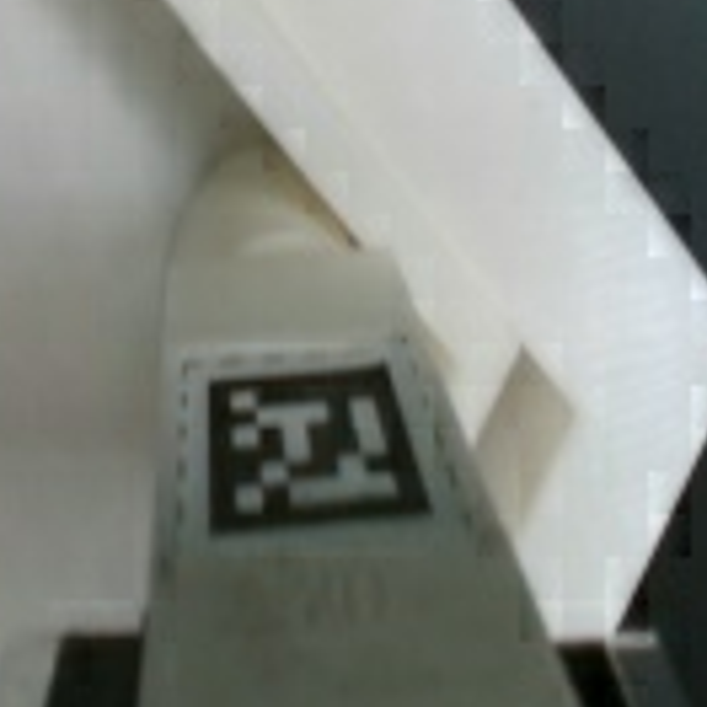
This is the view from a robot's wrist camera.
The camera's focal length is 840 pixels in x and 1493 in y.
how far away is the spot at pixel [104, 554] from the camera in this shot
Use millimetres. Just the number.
152
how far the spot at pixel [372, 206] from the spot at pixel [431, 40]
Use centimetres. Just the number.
1.5
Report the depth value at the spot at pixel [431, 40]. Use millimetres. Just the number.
116
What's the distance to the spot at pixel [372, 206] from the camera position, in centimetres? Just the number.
11.9
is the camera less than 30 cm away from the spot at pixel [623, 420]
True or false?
True
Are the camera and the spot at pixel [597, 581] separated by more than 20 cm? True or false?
False
